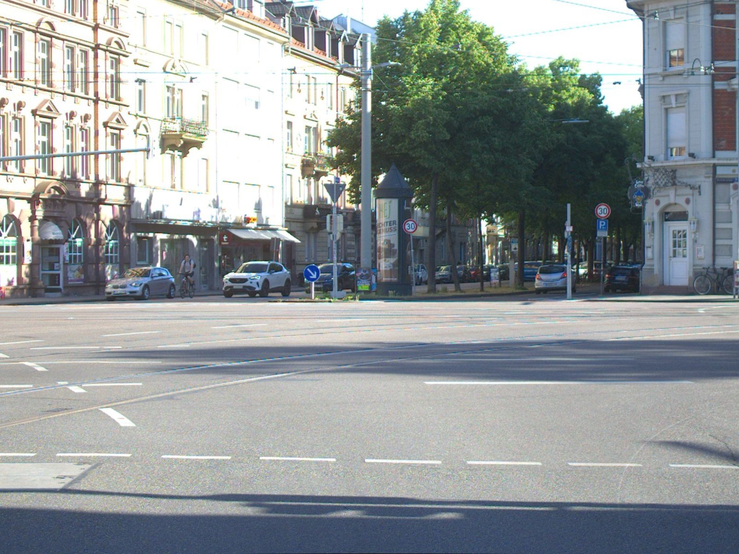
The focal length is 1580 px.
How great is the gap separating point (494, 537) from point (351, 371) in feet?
32.8

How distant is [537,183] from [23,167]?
2411cm

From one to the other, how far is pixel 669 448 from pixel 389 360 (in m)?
8.20

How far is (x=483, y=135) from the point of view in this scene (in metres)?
69.2

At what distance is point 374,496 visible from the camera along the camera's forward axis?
371 inches

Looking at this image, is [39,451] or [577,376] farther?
[577,376]

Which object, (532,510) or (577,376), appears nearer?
(532,510)

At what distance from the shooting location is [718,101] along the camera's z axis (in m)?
57.6

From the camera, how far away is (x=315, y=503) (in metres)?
9.17

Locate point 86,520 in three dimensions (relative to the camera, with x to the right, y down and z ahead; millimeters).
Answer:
(-1514, 1293, 8454)

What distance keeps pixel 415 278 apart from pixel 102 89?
18331 mm

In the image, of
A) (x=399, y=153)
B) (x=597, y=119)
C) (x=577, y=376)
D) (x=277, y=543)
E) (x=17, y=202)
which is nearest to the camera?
(x=277, y=543)

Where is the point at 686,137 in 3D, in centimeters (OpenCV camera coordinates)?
(1182, -517, 5903)

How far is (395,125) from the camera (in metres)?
68.5

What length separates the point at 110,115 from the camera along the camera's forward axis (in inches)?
2895

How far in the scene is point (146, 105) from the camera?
76833mm

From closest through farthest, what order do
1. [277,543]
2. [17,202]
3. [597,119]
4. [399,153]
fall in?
[277,543] < [17,202] < [399,153] < [597,119]

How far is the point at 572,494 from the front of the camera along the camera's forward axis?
9.67m

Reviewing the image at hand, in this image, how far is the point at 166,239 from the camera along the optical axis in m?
79.2

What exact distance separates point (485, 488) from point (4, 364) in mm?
10634

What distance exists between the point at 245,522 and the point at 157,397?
6.98 metres

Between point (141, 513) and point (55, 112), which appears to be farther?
point (55, 112)

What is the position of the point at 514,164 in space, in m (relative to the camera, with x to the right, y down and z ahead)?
(6.36, -4.91, 69.52)
